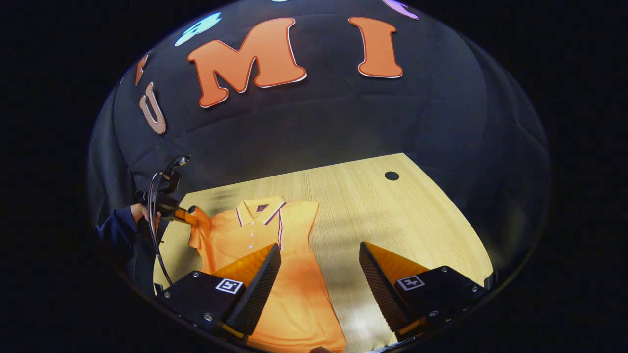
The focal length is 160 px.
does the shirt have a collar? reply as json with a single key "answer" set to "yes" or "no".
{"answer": "yes"}

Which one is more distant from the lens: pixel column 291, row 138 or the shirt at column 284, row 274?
pixel column 291, row 138

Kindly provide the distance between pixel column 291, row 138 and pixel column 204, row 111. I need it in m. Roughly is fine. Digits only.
0.32

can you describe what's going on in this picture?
an orange polo shirt is laid out on a light wooden table, with the gripper's two jaws reaching in from the bottom. on the left, someone's hand is holding another device near the shirt's sleeve. behind the table is a dark backdrop with big colorful letters on it.

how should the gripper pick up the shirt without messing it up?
pinch the fabric gently near an edge and lift it slowly so it doesn't bunch up or stretch.

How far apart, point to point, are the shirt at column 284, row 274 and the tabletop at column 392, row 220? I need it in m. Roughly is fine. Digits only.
0.30

